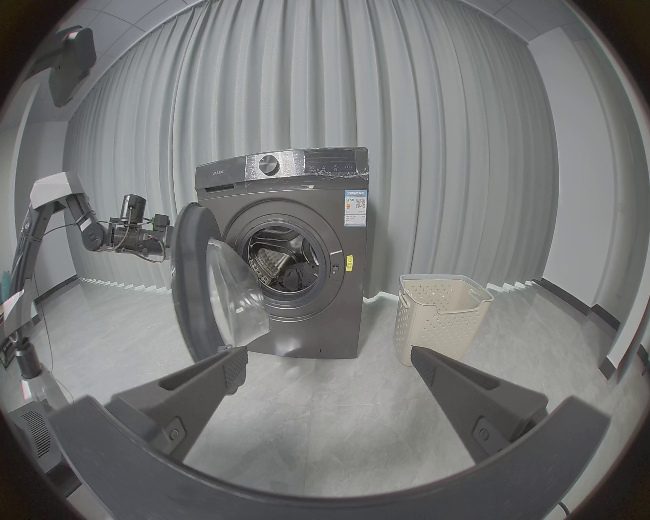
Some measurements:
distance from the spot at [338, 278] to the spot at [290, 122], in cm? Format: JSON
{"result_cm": 98.2}
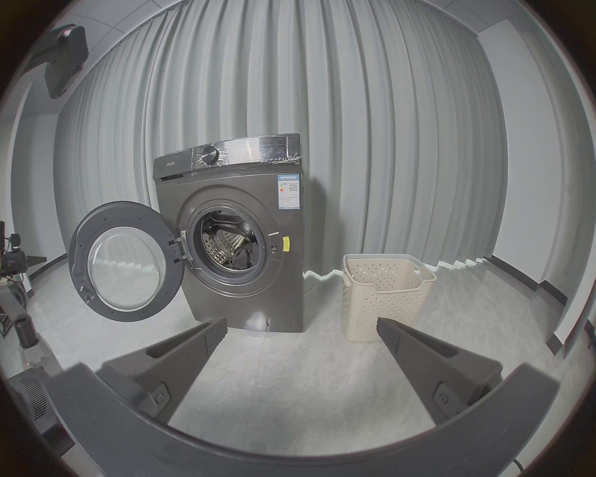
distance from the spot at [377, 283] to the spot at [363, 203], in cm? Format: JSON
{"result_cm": 54.3}
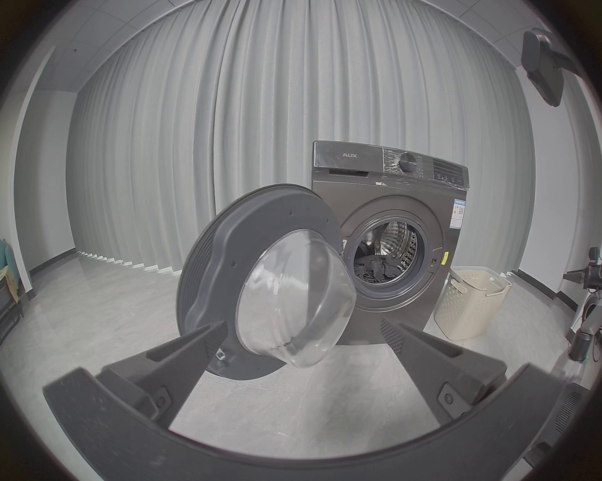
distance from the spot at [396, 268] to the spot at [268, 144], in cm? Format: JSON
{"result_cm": 98.5}
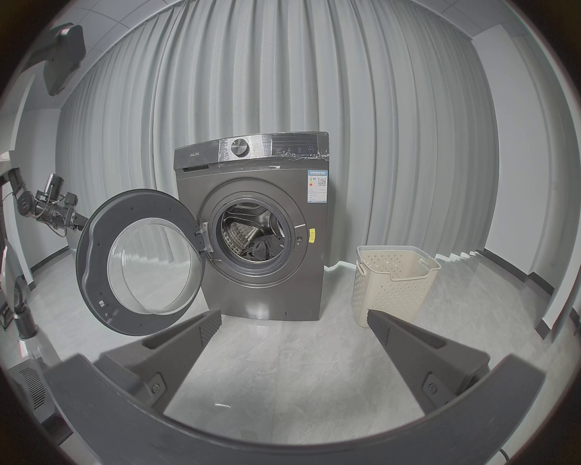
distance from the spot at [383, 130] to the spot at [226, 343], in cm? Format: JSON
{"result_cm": 158.7}
